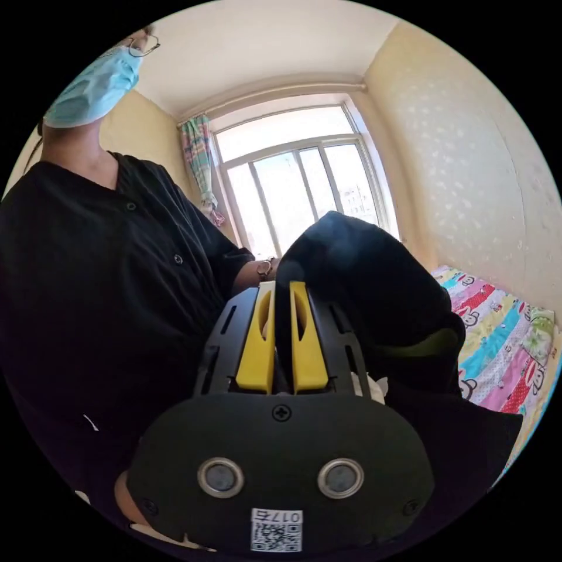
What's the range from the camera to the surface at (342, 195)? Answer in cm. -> 159.9 cm.
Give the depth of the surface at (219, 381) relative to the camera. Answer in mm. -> 59 mm.
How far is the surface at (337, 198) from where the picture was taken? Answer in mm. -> 1585 mm.
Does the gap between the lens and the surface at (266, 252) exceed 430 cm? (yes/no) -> No.
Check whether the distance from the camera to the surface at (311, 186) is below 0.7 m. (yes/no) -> No.
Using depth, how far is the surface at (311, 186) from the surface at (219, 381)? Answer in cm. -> 192.3 cm.
